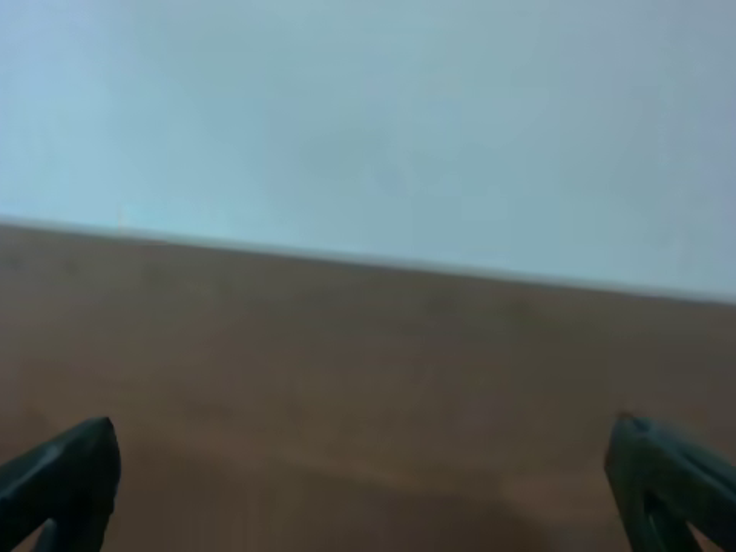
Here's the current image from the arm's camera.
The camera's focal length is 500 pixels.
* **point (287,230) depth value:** 24.8 in
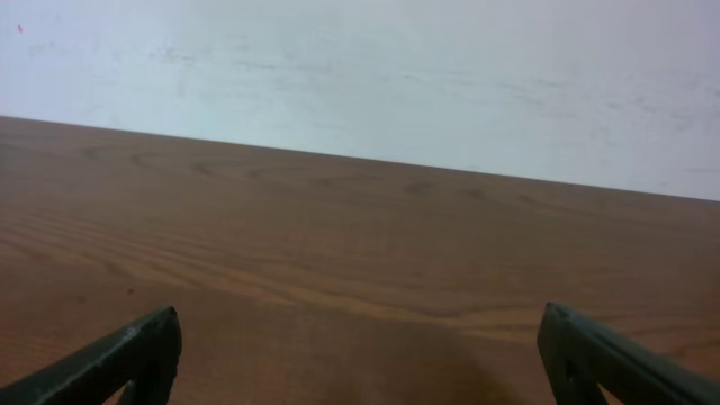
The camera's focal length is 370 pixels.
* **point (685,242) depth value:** 17.8 in
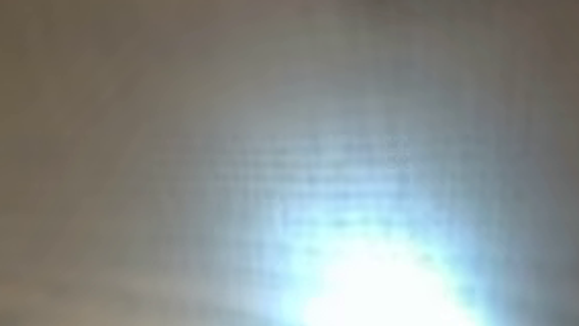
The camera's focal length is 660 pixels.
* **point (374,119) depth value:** 6.9 in
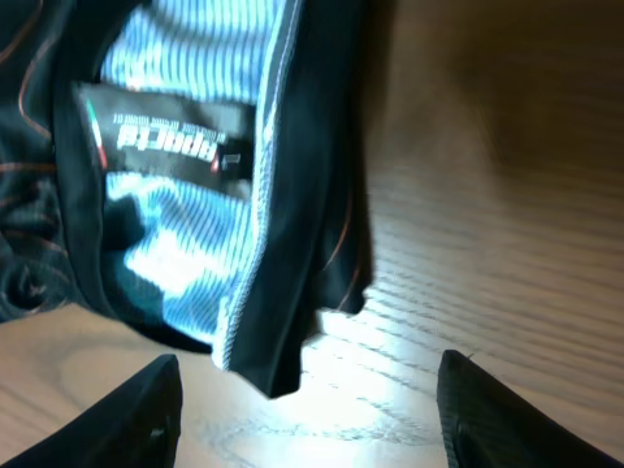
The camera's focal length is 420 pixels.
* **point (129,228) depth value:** 6.2 in
